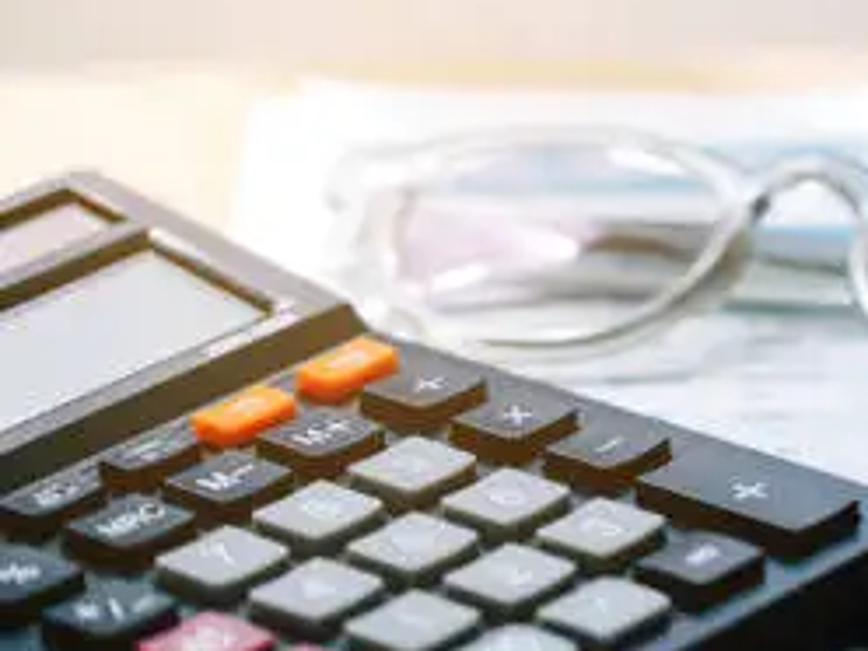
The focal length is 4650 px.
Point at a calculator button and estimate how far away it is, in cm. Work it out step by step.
Pixel: (750, 498)
Endpoints: (642, 477), (855, 519)
Span in the image = sqrt((855 - 642)**2 + (519 - 477)**2) = 217 px
True span ~ 2.8 cm
Distance from the camera = focal length * true span / span in the image = 4650 * 2.8 / 217 = 60.0 cm
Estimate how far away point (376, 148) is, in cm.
75.6
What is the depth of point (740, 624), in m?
0.579
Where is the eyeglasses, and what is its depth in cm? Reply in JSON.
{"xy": [841, 243], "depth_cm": 73.6}
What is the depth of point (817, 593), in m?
0.590
